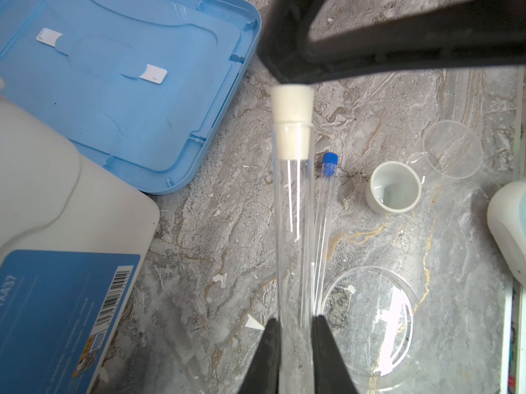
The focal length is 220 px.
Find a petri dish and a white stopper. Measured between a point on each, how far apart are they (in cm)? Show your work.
Petri dish: pixel (369, 301), depth ≈ 20.6 cm
White stopper: pixel (292, 97), depth ≈ 7.4 cm
Offset across the image ≈ 13.8 cm
Depth offset = 20.6 - 7.4 = 13.2 cm
Distance = √(offset across the image² + depth offset²) = √(13.8² + 13.2²) = 19.1 cm
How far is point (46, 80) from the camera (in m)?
0.25
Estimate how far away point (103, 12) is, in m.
0.27
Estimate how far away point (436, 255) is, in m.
0.22
